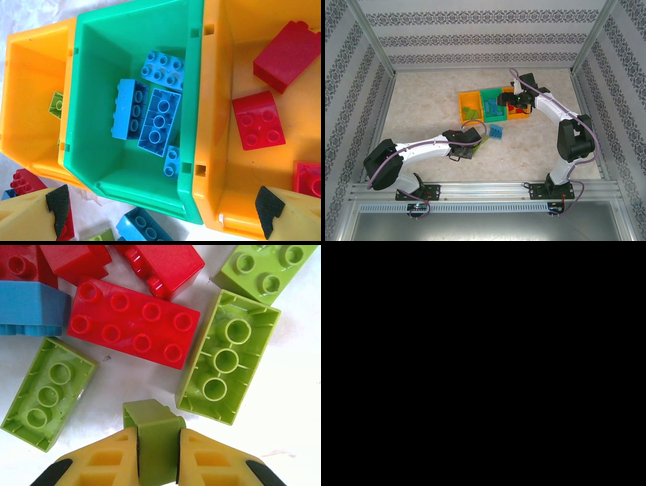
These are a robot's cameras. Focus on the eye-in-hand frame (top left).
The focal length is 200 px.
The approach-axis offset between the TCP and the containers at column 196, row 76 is 59 mm.
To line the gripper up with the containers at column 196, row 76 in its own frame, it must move 44 mm up.
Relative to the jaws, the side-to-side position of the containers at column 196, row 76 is 23 mm right.
